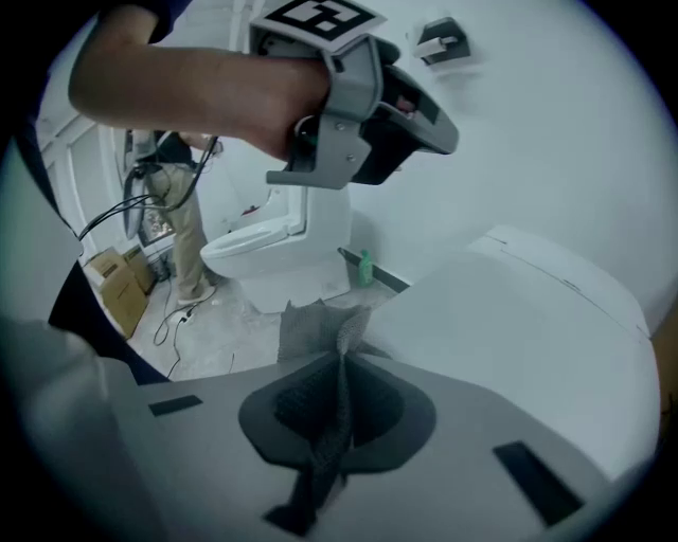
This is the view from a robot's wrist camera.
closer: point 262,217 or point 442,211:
point 442,211
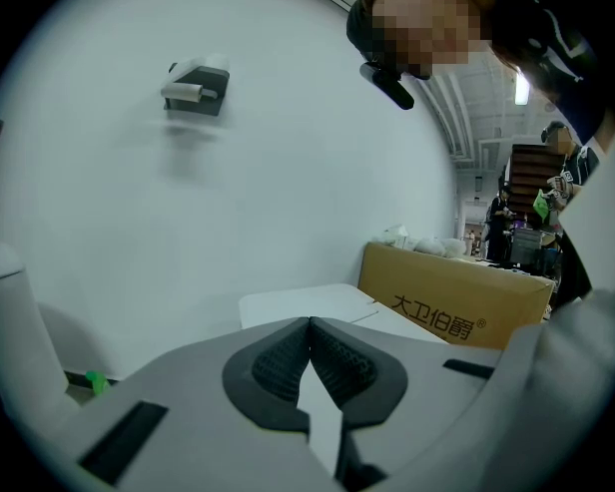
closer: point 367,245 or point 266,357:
point 266,357
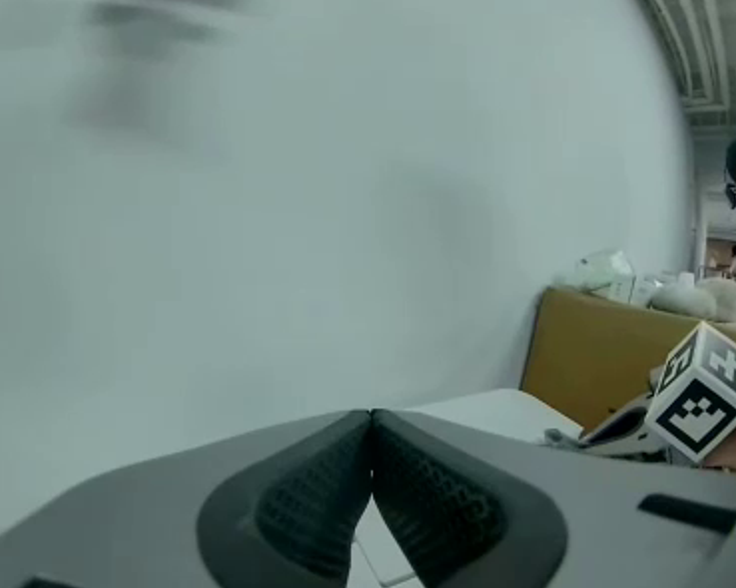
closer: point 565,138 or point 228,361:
point 228,361
